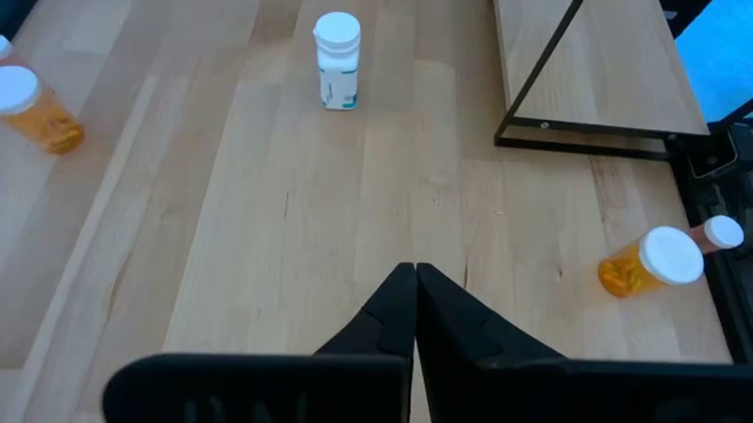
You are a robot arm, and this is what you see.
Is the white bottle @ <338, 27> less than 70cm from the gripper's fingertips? yes
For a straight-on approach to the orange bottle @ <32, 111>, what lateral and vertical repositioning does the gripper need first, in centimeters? 29 to the left, 3 up
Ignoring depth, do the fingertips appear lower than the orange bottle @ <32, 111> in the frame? yes
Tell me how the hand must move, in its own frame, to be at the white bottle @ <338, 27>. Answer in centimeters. 5 to the left, 10 up, 27 forward
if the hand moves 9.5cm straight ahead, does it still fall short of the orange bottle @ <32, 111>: yes
